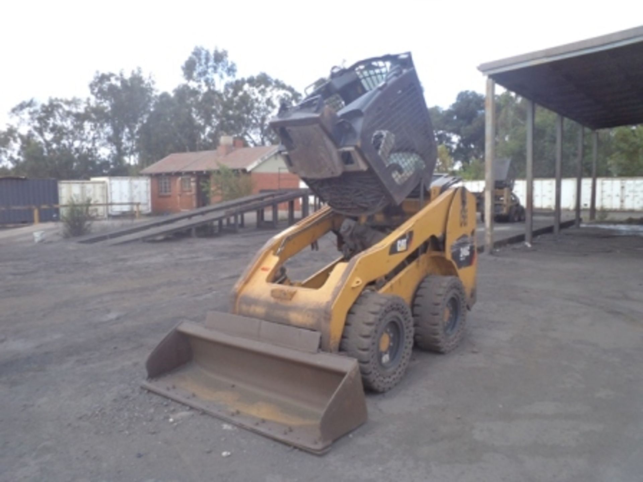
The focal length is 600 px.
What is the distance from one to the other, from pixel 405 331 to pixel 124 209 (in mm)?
31691

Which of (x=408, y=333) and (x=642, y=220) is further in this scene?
(x=642, y=220)

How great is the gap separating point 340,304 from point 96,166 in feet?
167

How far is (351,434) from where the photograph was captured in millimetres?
4438

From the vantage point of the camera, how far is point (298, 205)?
3581 centimetres

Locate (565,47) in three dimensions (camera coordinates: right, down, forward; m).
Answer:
(5.17, -4.10, 12.66)

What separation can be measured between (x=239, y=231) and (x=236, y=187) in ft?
12.1

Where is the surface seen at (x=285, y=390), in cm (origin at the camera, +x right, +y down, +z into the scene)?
(-29, 122, 487)

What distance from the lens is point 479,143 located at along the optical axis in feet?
176

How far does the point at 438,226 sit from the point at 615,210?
30.7 meters

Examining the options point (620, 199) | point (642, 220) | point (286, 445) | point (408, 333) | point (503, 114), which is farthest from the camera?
point (503, 114)

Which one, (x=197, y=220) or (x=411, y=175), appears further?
(x=197, y=220)

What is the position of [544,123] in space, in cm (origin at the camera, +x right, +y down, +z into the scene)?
(1509, -794, 4047)

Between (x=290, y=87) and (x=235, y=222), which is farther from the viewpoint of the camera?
(x=290, y=87)

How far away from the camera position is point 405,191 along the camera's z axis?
20.0ft

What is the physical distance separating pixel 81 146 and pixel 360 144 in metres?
51.7

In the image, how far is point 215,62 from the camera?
5581 cm

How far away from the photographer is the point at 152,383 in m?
5.33

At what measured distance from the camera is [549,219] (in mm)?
27469

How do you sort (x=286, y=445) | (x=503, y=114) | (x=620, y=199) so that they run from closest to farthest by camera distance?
(x=286, y=445), (x=620, y=199), (x=503, y=114)

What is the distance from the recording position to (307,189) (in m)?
23.0

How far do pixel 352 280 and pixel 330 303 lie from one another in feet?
1.02

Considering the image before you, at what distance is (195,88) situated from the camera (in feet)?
180
